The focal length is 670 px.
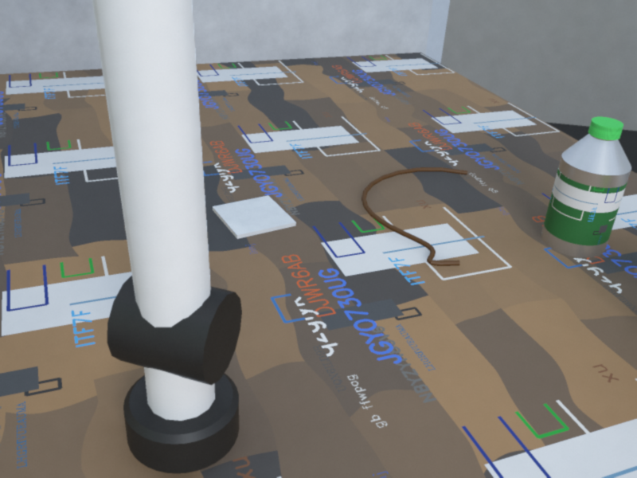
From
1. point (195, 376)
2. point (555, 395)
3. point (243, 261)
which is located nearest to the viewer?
point (195, 376)

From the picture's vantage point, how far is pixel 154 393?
1.386ft

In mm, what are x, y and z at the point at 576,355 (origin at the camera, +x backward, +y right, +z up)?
(-562, 217, -98)

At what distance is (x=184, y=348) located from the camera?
386 mm

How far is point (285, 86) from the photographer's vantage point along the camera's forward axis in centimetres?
113.4

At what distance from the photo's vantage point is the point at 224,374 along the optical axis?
469 millimetres

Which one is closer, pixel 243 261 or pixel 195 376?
pixel 195 376

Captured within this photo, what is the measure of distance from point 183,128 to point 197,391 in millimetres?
178

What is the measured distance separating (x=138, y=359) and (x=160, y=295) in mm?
52

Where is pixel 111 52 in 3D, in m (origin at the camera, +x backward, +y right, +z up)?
(-0.303, -0.094, 0.085)

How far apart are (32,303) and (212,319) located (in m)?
0.27

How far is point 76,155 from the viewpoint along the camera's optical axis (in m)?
0.85

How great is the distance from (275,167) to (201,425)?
1.553 ft

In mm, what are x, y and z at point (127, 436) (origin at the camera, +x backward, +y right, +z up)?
(-441, -126, -130)

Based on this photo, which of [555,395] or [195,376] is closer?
[195,376]

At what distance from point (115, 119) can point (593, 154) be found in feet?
1.64

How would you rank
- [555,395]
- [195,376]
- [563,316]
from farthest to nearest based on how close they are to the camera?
[563,316] → [555,395] → [195,376]

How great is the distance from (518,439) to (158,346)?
26.5 cm

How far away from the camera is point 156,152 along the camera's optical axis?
1.072ft

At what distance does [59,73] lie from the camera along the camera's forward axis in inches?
44.27

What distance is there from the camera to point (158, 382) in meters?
0.41

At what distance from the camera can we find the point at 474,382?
0.53m

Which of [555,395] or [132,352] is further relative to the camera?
[555,395]
